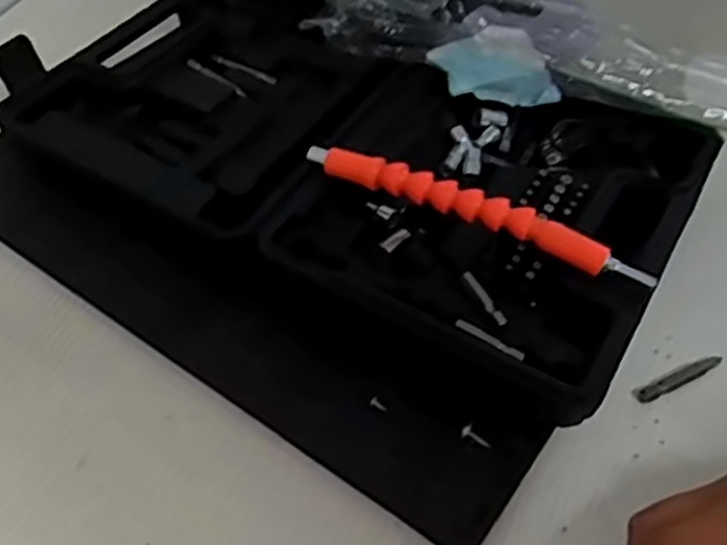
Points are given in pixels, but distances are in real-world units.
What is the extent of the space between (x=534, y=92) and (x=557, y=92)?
14 millimetres

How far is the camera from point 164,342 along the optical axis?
1.238 feet

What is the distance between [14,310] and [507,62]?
0.294 meters

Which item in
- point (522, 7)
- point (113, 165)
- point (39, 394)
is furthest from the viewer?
point (522, 7)

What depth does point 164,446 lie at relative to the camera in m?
0.346

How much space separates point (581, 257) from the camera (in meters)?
0.367

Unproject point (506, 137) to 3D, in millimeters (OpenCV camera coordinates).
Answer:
(81, -77, 458)

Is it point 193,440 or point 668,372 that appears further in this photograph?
point 668,372

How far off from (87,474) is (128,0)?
0.368m

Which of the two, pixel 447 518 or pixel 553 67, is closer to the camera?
pixel 447 518

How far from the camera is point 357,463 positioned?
13.36 inches

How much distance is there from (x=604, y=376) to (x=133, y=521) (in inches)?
7.74

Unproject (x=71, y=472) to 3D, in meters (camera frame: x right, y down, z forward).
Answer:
(-0.120, 0.082, 0.338)

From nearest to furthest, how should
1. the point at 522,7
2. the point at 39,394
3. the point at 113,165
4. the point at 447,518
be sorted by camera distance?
the point at 447,518
the point at 39,394
the point at 113,165
the point at 522,7

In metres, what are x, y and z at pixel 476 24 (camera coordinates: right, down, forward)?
(0.064, -0.140, 0.455)

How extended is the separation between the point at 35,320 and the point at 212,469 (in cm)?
11.9

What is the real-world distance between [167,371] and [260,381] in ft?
0.145

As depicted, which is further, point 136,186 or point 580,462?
point 136,186

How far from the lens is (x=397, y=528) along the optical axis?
32.9 cm

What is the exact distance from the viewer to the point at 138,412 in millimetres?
356

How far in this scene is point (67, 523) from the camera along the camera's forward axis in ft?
1.063

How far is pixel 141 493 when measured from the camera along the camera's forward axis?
1.094 ft

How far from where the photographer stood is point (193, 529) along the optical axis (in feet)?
1.071
